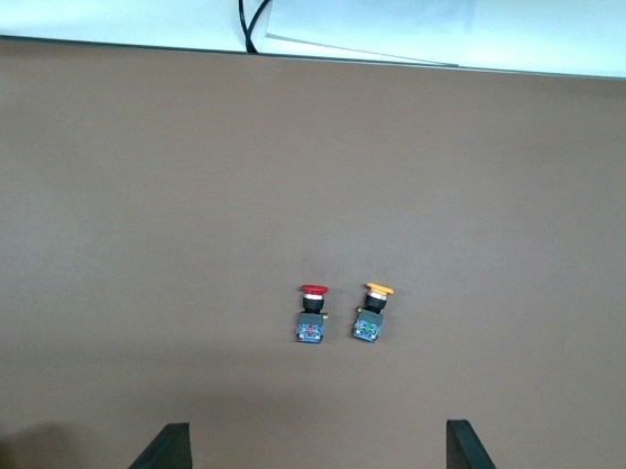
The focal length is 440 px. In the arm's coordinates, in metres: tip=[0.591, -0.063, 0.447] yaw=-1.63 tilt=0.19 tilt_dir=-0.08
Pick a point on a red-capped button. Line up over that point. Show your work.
Red-capped button: at (311, 288)
Where the gripper would land: (335, 338)
Error right in the picture ≈ -0.032 m
Error up in the picture ≈ 0.069 m
Picture right, in the arm's axes = (cos(yaw), sin(yaw)) = (cos(-1.63), sin(-1.63)) = (-0.059, -0.998)
Picture up, in the arm's axes = (-sin(yaw), cos(yaw)) = (0.998, -0.059)
Move = error right × picture right + error up × picture up = -0.032 × (-0.059, -0.998) + 0.069 × (0.998, -0.059) = (0.071, 0.028) m
Goal = tip + move = (0.591, -0.063) + (0.071, 0.028) = (0.662, -0.035) m
Distance to move = √(0.071² + 0.028²) = 0.076 m
Lined up already (within 0.02 m)? 0.076 ≥ 0.02, so no
